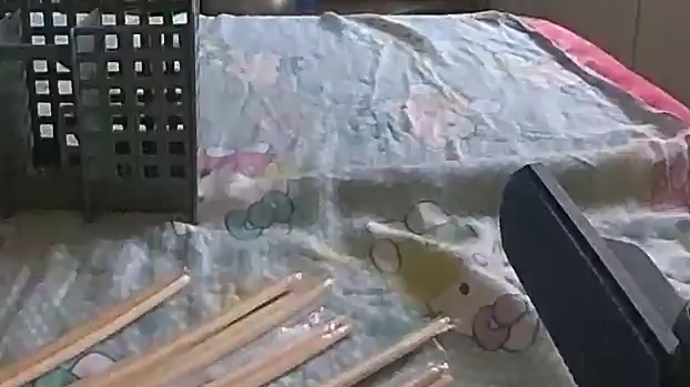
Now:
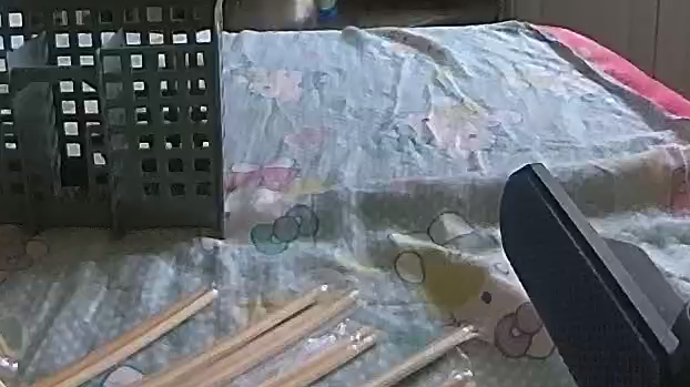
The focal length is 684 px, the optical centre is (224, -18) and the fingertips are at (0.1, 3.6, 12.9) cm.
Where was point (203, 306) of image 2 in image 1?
[174, 292]
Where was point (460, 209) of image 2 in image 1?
[438, 197]
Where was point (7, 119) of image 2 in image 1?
out of view
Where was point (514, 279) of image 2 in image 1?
[498, 273]
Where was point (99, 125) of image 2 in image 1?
[72, 106]
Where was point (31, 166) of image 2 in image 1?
[3, 147]
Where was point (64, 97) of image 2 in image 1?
[38, 76]
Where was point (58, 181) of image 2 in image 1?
[30, 161]
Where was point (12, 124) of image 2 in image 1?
out of view
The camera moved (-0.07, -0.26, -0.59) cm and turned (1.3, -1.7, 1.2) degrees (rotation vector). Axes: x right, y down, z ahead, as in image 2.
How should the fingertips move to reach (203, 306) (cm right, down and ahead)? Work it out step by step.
Match in image 1: (174, 292)
Lens distortion: too large to triangulate
Depth by eye: about 28.4 cm
Right of the camera: about -1.0 cm
Down from the camera: about 14.6 cm
From the fingertips = (right, down, depth) - fingertips = (-1.0, 14.6, 28.4) - (0.1, 3.6, 12.9) = (-1.1, 11.0, 15.5) cm
Between the fingers? no
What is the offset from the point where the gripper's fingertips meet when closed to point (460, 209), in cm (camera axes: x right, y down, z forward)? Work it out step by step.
Match in image 1: (438, 197)
Lens distortion: too large to triangulate
Depth by eye: about 34.4 cm
Right of the camera: about 12.9 cm
Down from the camera: about 12.4 cm
From the fingertips = (right, down, depth) - fingertips = (12.9, 12.4, 34.4) - (0.1, 3.6, 12.9) = (12.8, 8.8, 21.5) cm
Between the fingers? no
